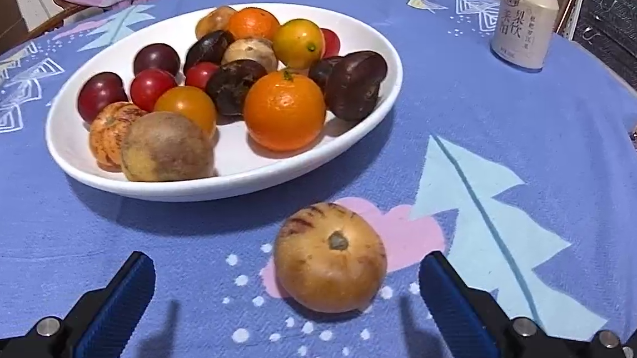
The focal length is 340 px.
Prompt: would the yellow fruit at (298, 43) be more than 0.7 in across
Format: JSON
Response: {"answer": true}

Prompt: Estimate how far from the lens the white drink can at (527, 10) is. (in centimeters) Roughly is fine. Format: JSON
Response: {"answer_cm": 24}

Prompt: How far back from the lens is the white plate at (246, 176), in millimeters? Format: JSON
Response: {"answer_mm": 141}

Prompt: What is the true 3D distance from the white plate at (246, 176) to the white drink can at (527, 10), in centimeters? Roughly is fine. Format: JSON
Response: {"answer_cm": 31}

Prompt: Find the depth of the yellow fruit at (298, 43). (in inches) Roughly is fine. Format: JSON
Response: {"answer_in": 9}

